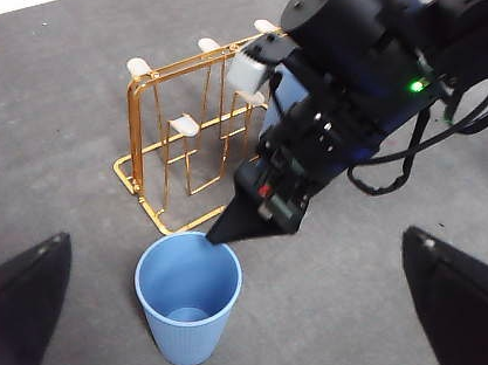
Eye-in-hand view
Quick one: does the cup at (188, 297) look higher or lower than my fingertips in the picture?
lower
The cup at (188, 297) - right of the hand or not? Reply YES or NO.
NO
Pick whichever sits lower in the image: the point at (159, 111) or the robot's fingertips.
the robot's fingertips
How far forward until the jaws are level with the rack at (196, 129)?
approx. 0.343 m
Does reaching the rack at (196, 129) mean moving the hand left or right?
left
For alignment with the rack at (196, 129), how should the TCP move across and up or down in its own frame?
left 0.039 m, down 0.089 m
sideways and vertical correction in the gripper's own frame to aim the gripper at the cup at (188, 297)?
left 0.046 m, down 0.237 m
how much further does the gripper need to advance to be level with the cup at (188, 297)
approx. 0.295 m
